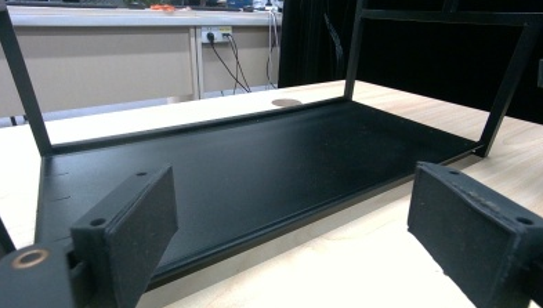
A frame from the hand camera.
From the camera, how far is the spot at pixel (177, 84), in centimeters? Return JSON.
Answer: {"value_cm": 134.9}
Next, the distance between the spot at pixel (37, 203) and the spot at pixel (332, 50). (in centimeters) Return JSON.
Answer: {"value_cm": 132.6}
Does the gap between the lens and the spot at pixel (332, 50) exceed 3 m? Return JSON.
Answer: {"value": false}
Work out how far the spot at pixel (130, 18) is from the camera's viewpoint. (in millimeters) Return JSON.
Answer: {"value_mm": 1133}
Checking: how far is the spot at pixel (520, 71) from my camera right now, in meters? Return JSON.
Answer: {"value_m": 0.247}
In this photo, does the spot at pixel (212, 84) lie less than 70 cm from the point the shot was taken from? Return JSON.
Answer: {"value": false}
